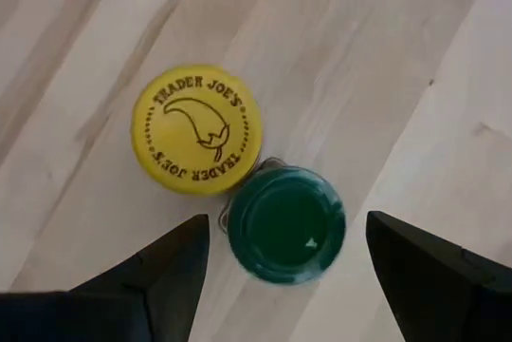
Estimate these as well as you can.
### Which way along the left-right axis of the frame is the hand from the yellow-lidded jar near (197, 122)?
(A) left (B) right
(B)

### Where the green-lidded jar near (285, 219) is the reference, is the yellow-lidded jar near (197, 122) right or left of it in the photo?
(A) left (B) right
(A)

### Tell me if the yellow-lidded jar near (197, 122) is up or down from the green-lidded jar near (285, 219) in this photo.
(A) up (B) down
(A)

